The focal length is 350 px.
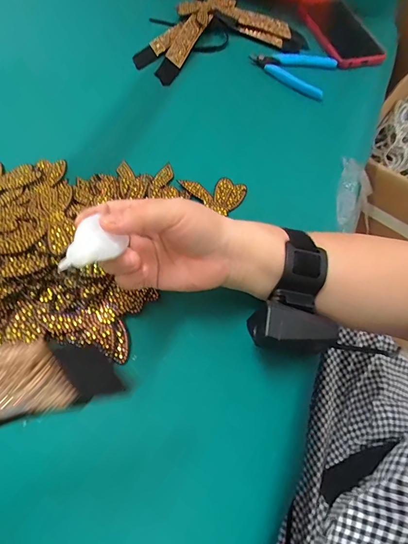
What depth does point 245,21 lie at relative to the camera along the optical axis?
0.522m

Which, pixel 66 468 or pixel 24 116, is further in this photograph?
pixel 24 116

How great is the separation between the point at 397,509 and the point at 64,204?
1.181 ft

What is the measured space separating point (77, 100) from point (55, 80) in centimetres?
4.6

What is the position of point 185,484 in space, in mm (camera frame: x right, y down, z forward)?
(-19, 213, 353)

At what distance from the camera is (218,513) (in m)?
0.355

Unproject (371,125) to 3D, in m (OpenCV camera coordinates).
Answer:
(0.296, -0.259, 0.624)

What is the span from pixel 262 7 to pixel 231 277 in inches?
18.22

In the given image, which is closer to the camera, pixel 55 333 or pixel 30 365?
pixel 30 365

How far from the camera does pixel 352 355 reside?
0.434 m

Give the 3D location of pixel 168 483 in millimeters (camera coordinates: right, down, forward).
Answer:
(-35, 208, 348)

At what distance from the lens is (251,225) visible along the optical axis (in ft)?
0.951

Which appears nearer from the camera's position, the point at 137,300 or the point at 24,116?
the point at 137,300

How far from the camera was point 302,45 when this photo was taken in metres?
0.508

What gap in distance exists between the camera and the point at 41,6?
554mm

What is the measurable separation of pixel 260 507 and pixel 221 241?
0.284m

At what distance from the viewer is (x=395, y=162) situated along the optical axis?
70.4 centimetres

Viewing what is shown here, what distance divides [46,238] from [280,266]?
8.31 inches

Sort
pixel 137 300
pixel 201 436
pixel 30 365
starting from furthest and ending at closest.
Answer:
pixel 201 436, pixel 137 300, pixel 30 365

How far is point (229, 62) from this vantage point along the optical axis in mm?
508

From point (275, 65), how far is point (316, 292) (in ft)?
1.149

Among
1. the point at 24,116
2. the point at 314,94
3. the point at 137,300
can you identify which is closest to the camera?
the point at 137,300

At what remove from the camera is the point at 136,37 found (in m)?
0.519
